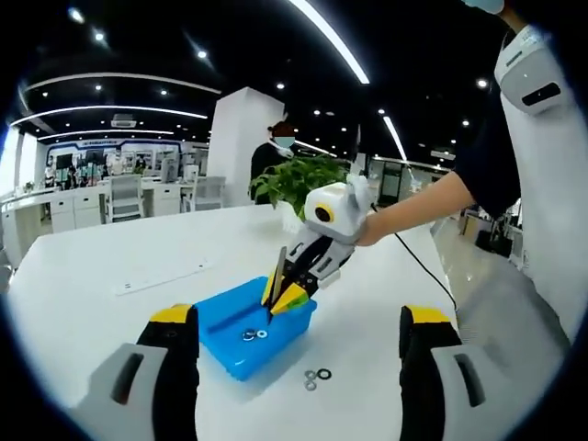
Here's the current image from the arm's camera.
point (364, 353) observed depth ... 23cm
nearer to lens (point (371, 67) / point (355, 333)) ... point (355, 333)
deeper of point (195, 169) and point (197, 250) ... point (195, 169)
point (371, 67) / point (197, 250) distance ... 324cm
point (251, 93) camera distance ... 291cm
point (385, 115) camera depth ... 348cm
